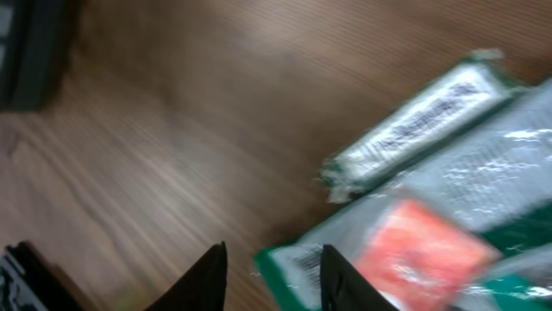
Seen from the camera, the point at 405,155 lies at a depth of 15.6 centimetres.
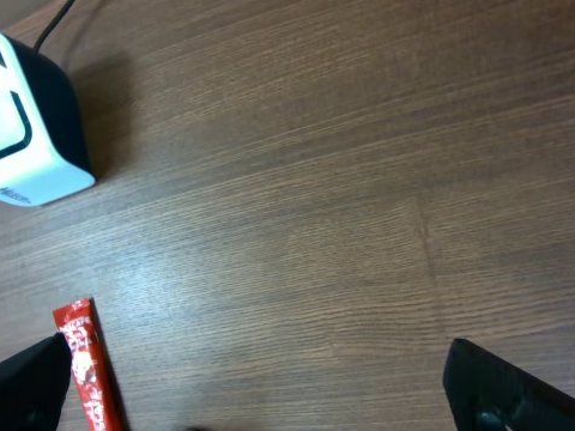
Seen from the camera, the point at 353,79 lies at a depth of 29.4 centimetres.
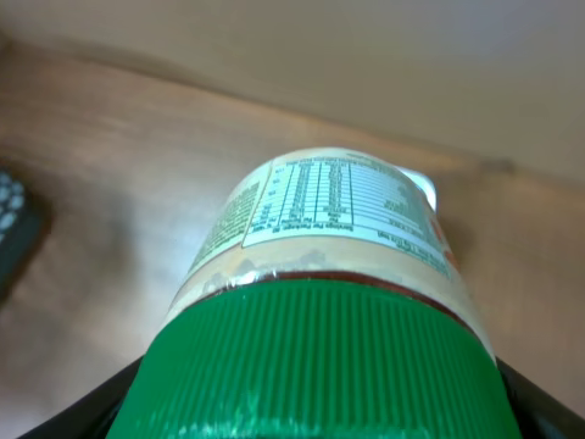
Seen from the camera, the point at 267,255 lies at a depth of 7.4 centimetres.
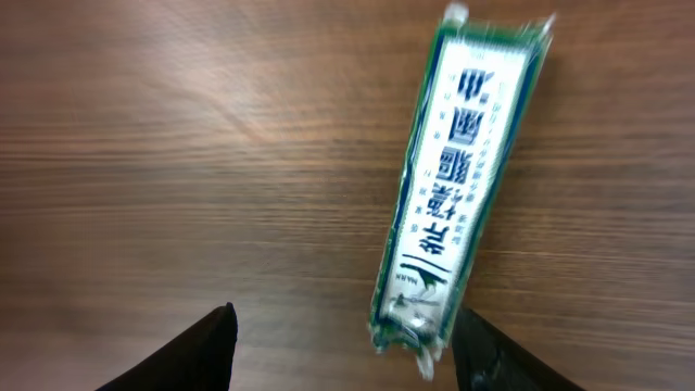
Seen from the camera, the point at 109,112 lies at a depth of 15.6 centimetres.
